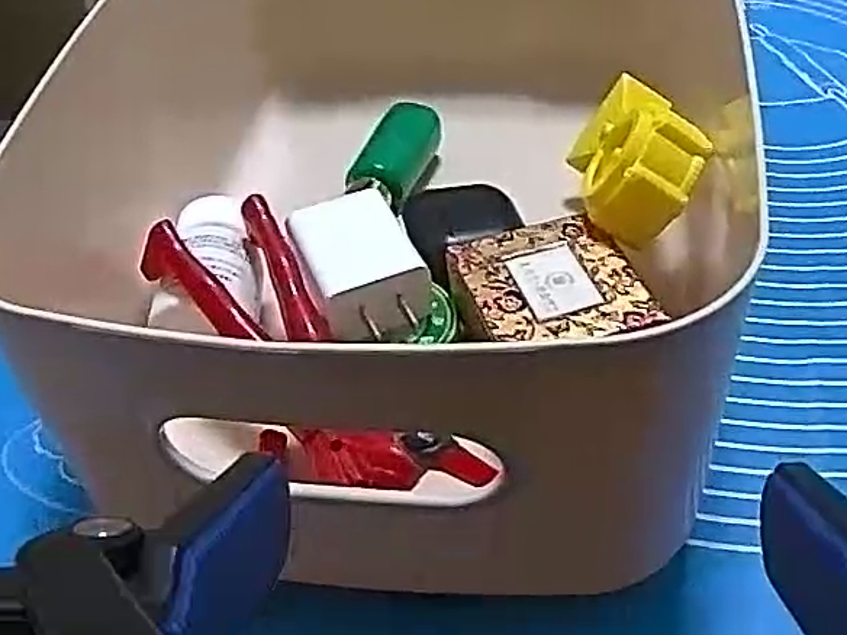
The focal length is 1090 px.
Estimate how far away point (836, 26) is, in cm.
54.8
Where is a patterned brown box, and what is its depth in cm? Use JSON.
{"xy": [556, 289], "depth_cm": 33.6}
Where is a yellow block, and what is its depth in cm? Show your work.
Position in the image: (638, 174)
Opposite edges: (596, 225), (675, 107)
Apparent span = √((675 − 596)² + (225 − 107)²) = 142 px
Actual span ≈ 4.6 cm
Depth = focal length × actual span ÷ apparent span = 1090 × 4.6 ÷ 142 = 35.3 cm
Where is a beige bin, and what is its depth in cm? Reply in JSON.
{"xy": [183, 131], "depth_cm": 39.9}
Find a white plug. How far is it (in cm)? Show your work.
Position in the image: (360, 268)
Opposite edges: (313, 291), (417, 250)
Apparent span = √((417 − 313)² + (291 − 250)²) = 112 px
Actual span ≈ 3.6 cm
Depth = focal length × actual span ÷ apparent span = 1090 × 3.6 ÷ 112 = 35.0 cm
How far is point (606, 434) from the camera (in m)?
0.231
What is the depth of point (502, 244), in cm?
35.6
